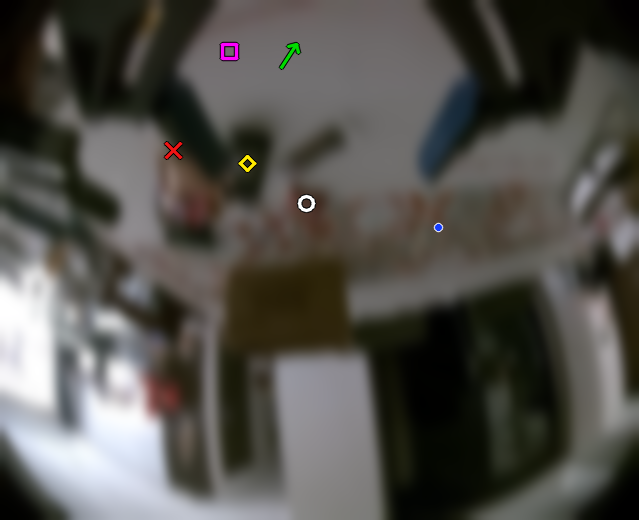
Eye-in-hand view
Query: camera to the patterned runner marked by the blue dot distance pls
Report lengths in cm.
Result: 41 cm
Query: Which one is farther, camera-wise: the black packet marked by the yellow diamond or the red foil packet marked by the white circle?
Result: the red foil packet
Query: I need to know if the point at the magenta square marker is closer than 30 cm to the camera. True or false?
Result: true
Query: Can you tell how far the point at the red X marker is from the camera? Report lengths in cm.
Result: 23 cm
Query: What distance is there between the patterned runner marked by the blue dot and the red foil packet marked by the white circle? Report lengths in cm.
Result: 25 cm
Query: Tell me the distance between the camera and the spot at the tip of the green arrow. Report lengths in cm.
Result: 16 cm
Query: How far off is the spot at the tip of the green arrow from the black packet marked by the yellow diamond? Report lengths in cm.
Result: 14 cm
